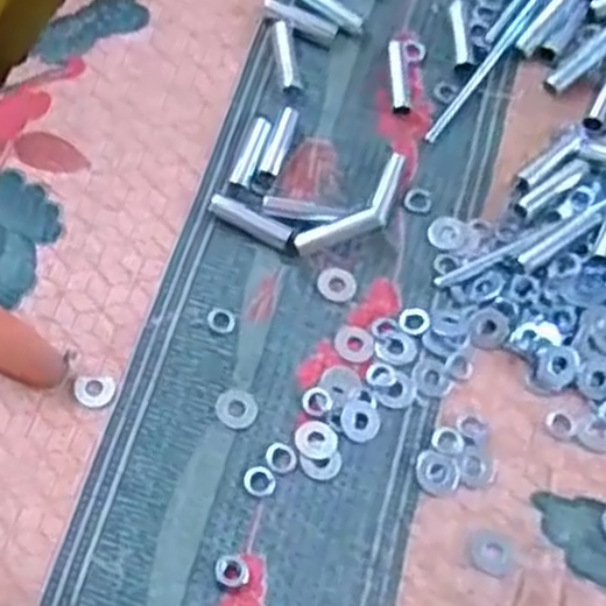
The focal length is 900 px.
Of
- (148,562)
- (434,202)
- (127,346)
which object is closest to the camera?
(148,562)

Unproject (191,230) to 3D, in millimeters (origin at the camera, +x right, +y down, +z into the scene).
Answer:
(-56, -36, 448)

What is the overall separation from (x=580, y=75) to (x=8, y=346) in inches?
12.98

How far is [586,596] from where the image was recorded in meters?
0.399

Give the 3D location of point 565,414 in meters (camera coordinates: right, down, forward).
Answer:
(0.118, 0.052, 0.434)

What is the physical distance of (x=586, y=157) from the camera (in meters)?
0.487

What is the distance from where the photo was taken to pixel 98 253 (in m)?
0.432

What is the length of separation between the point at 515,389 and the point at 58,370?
0.696 feet

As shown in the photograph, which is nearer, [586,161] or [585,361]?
[585,361]

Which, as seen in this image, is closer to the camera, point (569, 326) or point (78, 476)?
point (78, 476)

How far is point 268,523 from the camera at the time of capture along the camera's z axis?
390 mm

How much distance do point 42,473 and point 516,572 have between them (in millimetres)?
209

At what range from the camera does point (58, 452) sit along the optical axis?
388 mm

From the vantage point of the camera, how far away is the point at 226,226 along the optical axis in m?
0.452

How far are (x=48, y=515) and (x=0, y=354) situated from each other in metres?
0.075

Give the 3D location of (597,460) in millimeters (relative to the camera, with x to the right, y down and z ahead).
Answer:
(130, 72, 427)

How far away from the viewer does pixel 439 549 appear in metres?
0.397

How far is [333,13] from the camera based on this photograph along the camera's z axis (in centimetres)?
51.1

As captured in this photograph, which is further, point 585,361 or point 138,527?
point 585,361

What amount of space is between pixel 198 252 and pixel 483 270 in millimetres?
140

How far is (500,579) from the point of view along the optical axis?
39.5cm

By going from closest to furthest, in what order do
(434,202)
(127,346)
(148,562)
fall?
(148,562)
(127,346)
(434,202)

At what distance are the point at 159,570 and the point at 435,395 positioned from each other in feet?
0.498
